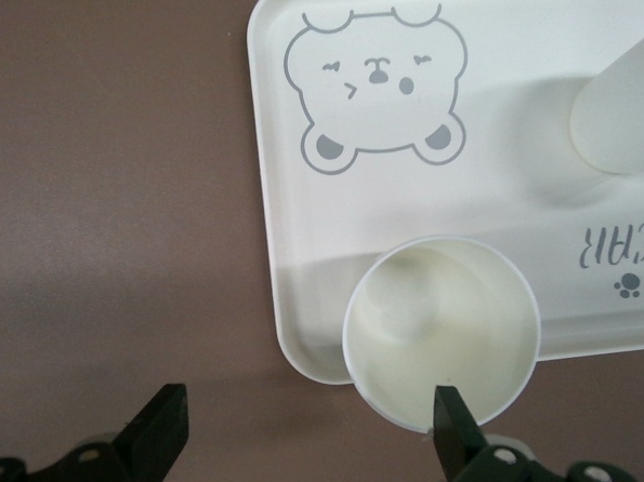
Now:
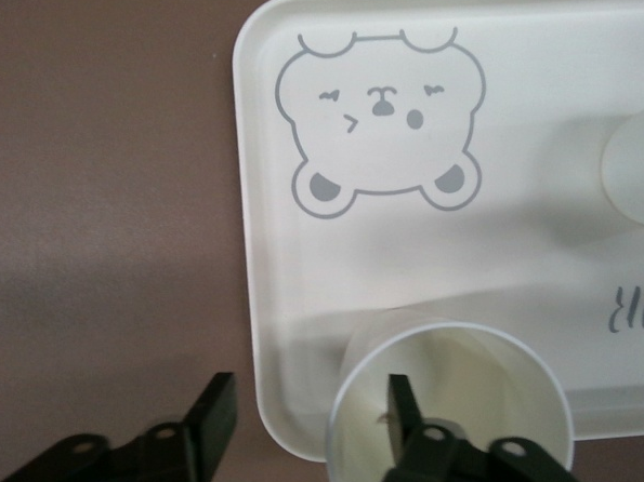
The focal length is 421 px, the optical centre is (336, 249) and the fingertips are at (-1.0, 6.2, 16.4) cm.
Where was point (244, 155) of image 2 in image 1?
[259, 120]
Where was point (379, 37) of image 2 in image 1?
[373, 14]
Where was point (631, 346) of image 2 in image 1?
[599, 279]
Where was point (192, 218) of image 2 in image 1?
[214, 178]
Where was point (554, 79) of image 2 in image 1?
[527, 47]
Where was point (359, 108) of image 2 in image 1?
[358, 77]
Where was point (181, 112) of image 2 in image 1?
[202, 85]
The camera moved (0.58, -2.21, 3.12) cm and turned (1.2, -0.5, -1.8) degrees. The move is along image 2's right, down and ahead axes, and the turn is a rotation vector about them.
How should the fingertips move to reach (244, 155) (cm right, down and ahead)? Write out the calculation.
In image 1: (259, 120)
Lens distortion: small
Corrected for the turn = (259, 120) rotated by (-1.2, 0.5, 1.8) degrees = (267, 127)
Parallax in y = 127 - 155 = -28 px
Pixels from centre = 127 - 249 = -122 px
Depth = (focal length * move down - pixels from centre * move ahead) / parallax = (421 * (-2.21) - (-122) * 3.12) / (-28) = (-930.41 - (-380.64)) / (-28) = -549.77 / (-28) = 19.6 cm
Right of the camera = (x - centre x) * depth / focal length = (244 - 336) * 19.6 / 421 = -4.3 cm
Down from the camera = (y - centre y) * depth / focal length = (155 - 249) * 19.6 / 421 = -4.4 cm
Offset = (right, down, depth) - fingertips = (-4.3, -4.4, 19.6) - (-1.0, 6.2, 16.4) = (-3.3, -10.6, 3.2) cm
If I closed now, would that point be between the fingertips? no
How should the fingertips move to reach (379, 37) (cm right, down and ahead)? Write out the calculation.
In image 1: (373, 14)
Lens distortion: small, but the shift is too small to rely on once the turn is undone
Estimated depth ~ 20.5 cm
Right of the camera ~ 2.1 cm
Down from the camera ~ -10.5 cm
Offset = (right, down, depth) - fingertips = (2.1, -10.5, 20.5) - (-1.0, 6.2, 16.4) = (3.1, -16.7, 4.1) cm
If I closed now, would that point be between the fingertips? no
